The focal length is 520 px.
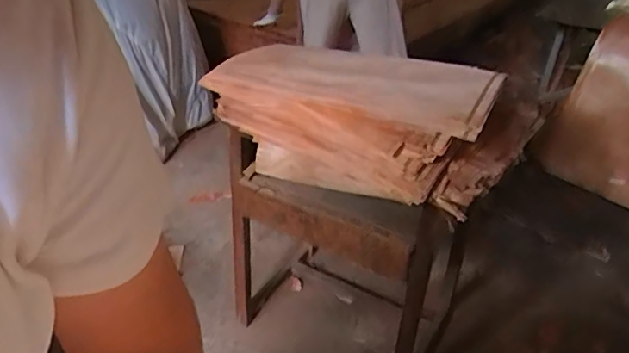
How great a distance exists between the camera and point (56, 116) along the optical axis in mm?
206

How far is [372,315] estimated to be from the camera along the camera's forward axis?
1.672 metres

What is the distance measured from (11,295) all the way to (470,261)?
1.518 metres

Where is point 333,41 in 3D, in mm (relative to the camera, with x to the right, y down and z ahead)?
(80, -582, 2242)

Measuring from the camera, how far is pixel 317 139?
111.7 centimetres

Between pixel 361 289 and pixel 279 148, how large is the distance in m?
0.745

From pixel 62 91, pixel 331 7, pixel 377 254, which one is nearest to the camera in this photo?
pixel 62 91

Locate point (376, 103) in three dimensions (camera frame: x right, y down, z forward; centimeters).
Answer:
(13.3, -15.7, 112.2)

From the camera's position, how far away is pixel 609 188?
5.643ft

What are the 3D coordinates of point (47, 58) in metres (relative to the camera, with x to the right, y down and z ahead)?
(-0.103, -0.045, 0.201)

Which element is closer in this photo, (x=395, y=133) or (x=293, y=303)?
(x=395, y=133)

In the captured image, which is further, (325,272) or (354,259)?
(325,272)

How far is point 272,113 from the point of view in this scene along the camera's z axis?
1.186 metres

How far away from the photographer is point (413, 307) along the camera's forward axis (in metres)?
1.198

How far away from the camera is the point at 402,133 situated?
1.037m

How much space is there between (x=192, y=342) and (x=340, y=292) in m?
1.412

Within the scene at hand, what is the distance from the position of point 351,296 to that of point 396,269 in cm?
60.2

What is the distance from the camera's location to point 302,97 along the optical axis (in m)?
1.169

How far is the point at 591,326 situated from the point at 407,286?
0.695 metres

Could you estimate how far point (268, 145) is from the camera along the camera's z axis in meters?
1.170

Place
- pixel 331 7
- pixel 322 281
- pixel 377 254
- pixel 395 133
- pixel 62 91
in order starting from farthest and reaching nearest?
1. pixel 331 7
2. pixel 322 281
3. pixel 377 254
4. pixel 395 133
5. pixel 62 91

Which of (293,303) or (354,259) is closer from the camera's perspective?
(354,259)

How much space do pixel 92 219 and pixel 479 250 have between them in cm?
145.3
